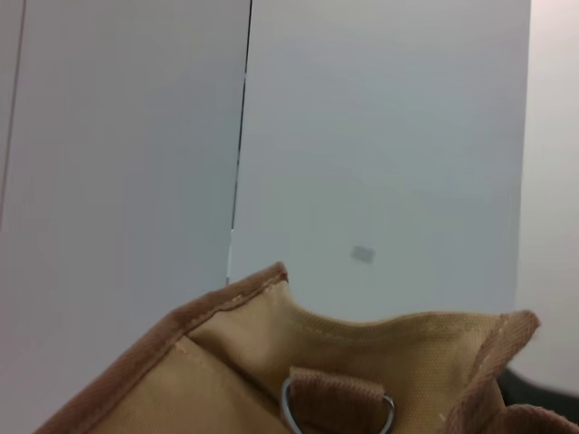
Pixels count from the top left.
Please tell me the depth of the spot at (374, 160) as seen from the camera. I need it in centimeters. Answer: 80.4 centimeters or so.
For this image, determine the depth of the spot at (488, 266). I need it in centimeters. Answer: Estimated at 74.2 centimeters.
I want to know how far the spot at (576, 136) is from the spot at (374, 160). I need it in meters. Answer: It's about 0.670 meters.
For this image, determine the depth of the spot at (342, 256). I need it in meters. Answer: Approximately 0.806 meters.
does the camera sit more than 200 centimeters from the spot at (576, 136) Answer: No
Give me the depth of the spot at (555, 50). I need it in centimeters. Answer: I'd say 125.5 centimeters.
